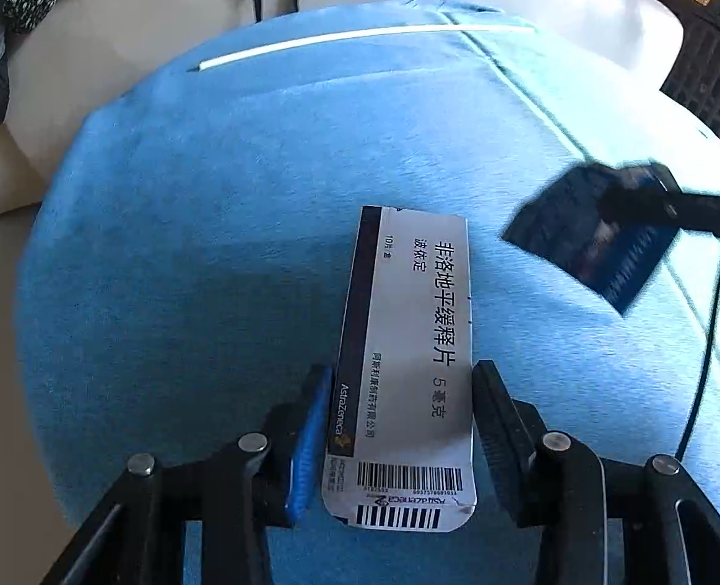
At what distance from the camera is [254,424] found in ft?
0.47

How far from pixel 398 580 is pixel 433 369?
82 mm

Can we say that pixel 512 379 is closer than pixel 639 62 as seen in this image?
Yes

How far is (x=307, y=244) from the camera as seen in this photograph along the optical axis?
0.20 metres

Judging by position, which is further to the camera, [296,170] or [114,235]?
[296,170]

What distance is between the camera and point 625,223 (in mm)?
149

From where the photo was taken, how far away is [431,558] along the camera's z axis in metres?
0.11

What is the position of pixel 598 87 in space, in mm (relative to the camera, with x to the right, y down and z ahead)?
(324, -283, 392)

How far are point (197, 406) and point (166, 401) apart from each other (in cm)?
1.5

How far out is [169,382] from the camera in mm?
149

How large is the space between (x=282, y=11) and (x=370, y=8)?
0.17 m

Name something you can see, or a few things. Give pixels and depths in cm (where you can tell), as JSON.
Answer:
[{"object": "black cable", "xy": [712, 319]}, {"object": "dark blue packet", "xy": [580, 245], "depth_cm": 16.5}, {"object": "blue cloth", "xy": [202, 233], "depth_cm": 19.7}, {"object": "thin white rod", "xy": [360, 34], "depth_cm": 39.7}, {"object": "white medicine box", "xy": [407, 344], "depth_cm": 12.6}]

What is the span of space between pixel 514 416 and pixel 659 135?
0.47 meters

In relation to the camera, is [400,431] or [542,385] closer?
[400,431]

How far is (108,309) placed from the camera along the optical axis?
16.5 centimetres

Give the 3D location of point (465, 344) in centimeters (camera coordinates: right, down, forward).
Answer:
(3.6, 1.8, 12.7)

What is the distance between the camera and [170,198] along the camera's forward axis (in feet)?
0.69

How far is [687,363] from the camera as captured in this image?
0.16 meters
